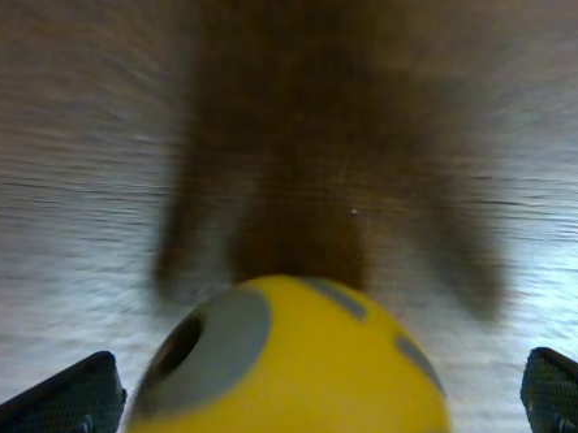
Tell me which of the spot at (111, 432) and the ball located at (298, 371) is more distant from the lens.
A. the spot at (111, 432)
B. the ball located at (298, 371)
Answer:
A. the spot at (111, 432)
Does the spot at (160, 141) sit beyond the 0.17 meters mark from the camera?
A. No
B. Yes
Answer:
A. No
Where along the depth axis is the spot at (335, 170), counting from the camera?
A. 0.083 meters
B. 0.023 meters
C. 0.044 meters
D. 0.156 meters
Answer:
A. 0.083 meters
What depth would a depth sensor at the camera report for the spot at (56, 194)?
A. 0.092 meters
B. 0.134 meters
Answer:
A. 0.092 meters
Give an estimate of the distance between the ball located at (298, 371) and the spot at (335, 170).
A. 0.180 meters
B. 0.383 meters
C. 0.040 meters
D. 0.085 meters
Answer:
C. 0.040 meters
